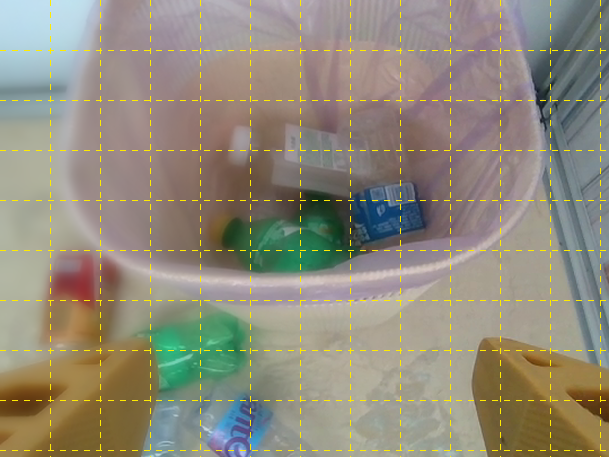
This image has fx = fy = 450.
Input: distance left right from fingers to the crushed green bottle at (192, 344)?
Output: Left: 118 millimetres
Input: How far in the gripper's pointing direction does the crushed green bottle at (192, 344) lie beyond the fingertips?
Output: 245 millimetres
